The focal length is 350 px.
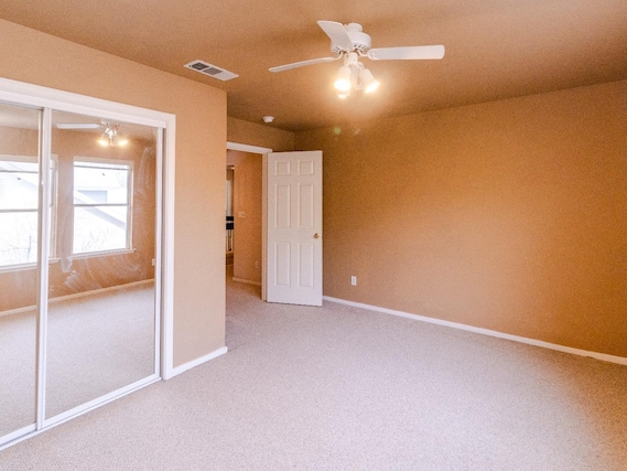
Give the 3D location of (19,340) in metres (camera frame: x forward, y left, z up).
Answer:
(2.60, 2.10, -0.75)

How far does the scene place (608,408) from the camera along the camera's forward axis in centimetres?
236

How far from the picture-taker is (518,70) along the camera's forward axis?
2818mm

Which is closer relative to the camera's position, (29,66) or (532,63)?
(29,66)

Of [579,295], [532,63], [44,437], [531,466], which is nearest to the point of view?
[531,466]

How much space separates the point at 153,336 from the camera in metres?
3.02

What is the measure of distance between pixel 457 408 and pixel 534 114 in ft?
9.52

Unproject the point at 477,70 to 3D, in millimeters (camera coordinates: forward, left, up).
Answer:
(2831, -1362, 1367)

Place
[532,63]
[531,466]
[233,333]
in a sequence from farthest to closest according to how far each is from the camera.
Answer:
1. [233,333]
2. [532,63]
3. [531,466]

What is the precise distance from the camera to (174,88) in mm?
3012

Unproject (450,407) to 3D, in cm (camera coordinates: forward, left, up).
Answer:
(244, -98, -122)

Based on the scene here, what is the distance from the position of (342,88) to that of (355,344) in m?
2.51

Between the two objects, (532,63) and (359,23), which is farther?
(532,63)

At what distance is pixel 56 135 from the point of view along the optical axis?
8.01ft

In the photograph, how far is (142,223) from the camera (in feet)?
9.88

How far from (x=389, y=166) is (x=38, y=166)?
3.59m

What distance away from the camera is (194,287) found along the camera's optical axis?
3.20 m

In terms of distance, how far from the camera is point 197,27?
2.24m

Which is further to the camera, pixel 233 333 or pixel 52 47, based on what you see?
pixel 233 333

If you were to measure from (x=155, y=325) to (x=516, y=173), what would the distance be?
3777 millimetres

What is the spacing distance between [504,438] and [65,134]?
3.51 meters

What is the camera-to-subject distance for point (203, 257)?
3267 millimetres

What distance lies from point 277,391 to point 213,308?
41.8 inches
